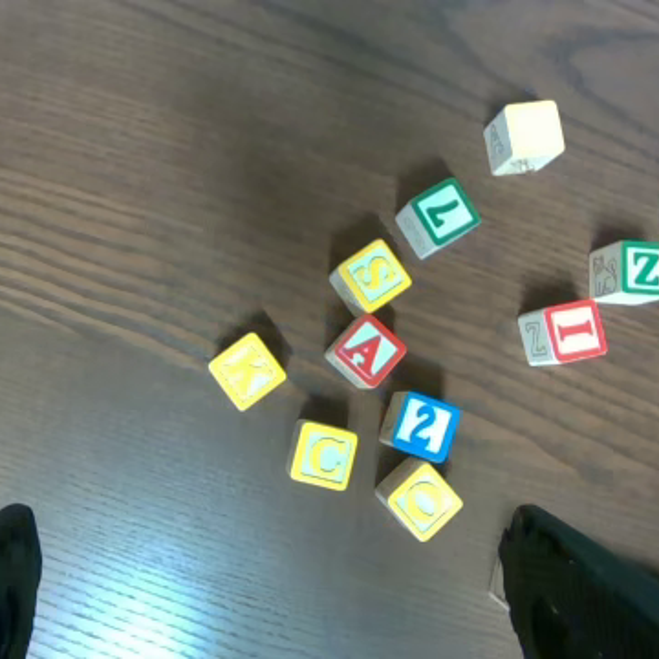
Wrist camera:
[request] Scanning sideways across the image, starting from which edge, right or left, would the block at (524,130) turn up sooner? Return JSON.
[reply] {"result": "right"}
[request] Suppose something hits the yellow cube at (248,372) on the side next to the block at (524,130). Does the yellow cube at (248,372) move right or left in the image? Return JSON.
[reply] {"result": "left"}
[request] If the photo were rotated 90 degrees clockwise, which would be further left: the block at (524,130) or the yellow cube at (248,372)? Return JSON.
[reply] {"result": "the yellow cube"}
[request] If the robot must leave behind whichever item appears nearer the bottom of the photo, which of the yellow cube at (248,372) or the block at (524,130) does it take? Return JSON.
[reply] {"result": "the block"}
